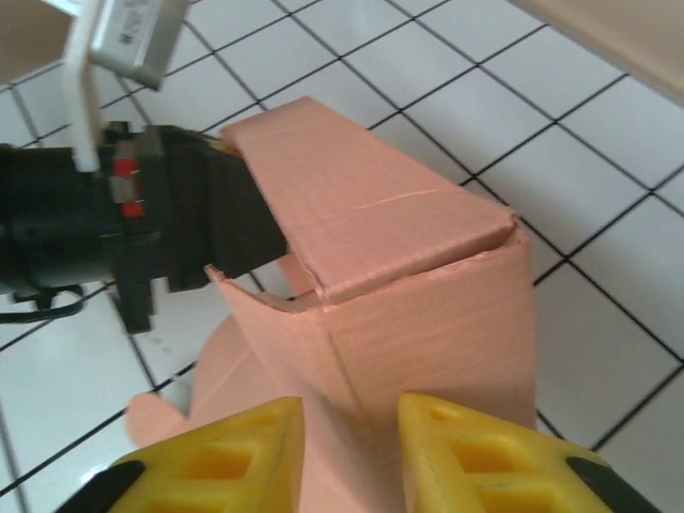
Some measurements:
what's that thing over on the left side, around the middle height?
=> it's a chunky black mechanical device with a bit of red on it, probably part of another robot arm or gripper.
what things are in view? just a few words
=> pink cardboard box, yellow gripper fingers, black device, tiled surface
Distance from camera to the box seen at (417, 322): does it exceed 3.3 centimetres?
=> Yes.
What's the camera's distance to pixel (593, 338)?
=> 29 centimetres or so.
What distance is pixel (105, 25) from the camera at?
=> I'd say 13 centimetres.
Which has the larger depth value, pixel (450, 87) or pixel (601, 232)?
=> Pixel (450, 87), by depth.
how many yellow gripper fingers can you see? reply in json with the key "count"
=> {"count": 2}
